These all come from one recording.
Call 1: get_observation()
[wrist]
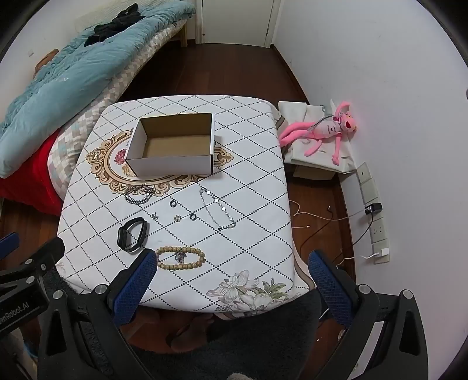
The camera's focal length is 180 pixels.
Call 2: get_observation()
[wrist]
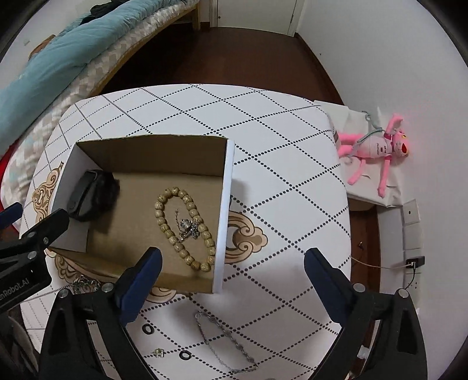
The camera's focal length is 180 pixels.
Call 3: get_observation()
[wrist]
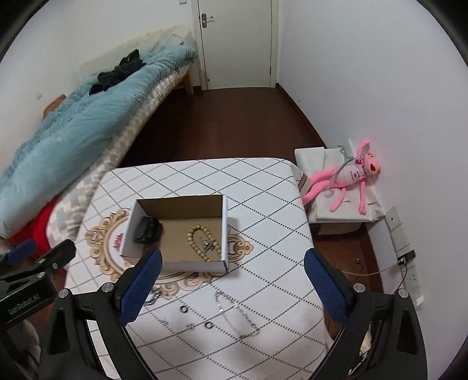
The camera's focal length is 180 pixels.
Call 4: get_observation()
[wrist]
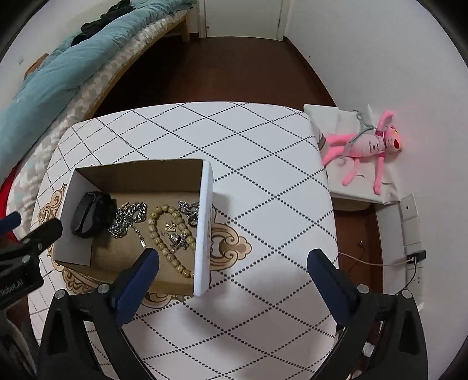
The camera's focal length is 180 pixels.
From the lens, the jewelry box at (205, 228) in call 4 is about fourteen centimetres away.
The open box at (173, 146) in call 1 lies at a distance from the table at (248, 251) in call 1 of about twenty-nine centimetres.
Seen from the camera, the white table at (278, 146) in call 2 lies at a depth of twenty-two centimetres.
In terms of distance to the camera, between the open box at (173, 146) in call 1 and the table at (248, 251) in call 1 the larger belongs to the open box.
